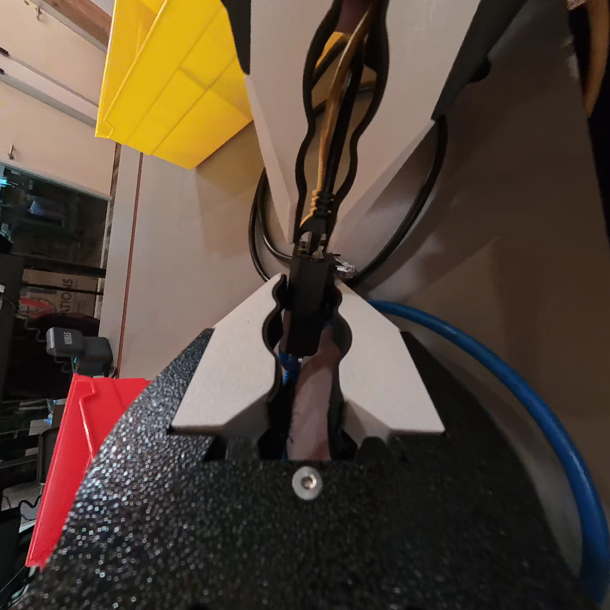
How far away from the viewer does point 598,230 sit (mm)? Tell me briefly.
=> It's about 102 millimeters away.
How far is point 598,230 from point 562,231 (mm)? Tell me briefly.
=> Around 10 millimeters.
How far off is point 248,341 from point 304,77 (mm)? Tell me briefly.
=> Approximately 91 millimeters.
Of point 541,276 and point 248,341, which is a longer way from the camera? Tell me briefly.
=> Point 541,276, it's more distant.
distance from camera to point 562,231 (mm)? Tell me briefly.
=> The camera is 109 millimeters from point 562,231.
What distance separates point 559,521 from the camera (mm)? Tell me briefly.
=> 100 millimeters, roughly.
Estimate how far from the lens point 304,77 is. (in mm) Tell me briefly.
=> Maybe 85 millimeters.
